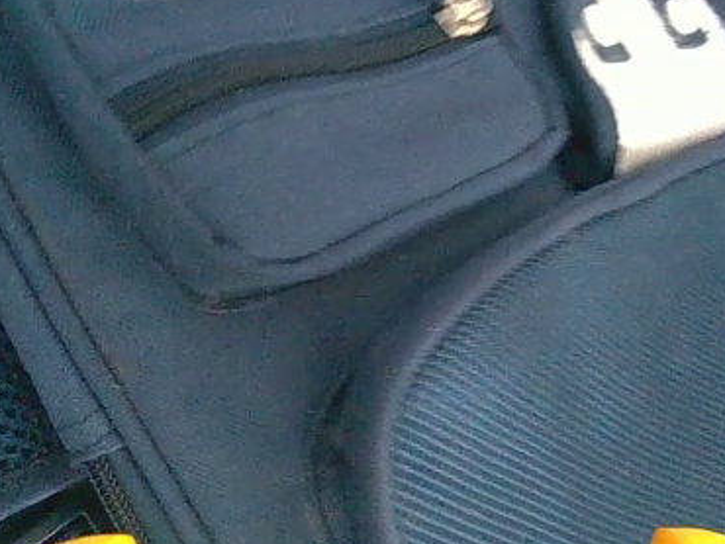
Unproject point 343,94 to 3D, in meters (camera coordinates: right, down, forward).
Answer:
(-0.004, -0.038, 0.164)

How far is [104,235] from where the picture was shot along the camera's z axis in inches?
5.47

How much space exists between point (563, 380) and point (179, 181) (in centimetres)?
9.3

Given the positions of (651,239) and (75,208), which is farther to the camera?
(651,239)

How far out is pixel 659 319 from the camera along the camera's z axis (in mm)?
196

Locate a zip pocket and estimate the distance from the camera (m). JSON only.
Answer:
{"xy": [332, 108], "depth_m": 0.161}

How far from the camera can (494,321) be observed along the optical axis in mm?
159

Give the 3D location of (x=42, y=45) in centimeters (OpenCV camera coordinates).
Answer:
(-5.8, -4.1, 13.9)

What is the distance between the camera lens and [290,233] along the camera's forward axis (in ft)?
0.486

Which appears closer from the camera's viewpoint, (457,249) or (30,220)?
(30,220)

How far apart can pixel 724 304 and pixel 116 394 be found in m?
0.166

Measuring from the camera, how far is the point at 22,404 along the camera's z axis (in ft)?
0.519

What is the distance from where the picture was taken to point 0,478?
15.4 centimetres

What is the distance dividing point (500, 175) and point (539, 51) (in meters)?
0.050

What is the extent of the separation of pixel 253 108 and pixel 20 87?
1.67 inches

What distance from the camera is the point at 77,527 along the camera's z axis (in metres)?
0.168

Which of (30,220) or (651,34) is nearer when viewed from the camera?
(30,220)

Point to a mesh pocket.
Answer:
(608, 445)

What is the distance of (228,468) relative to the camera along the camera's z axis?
0.479 ft
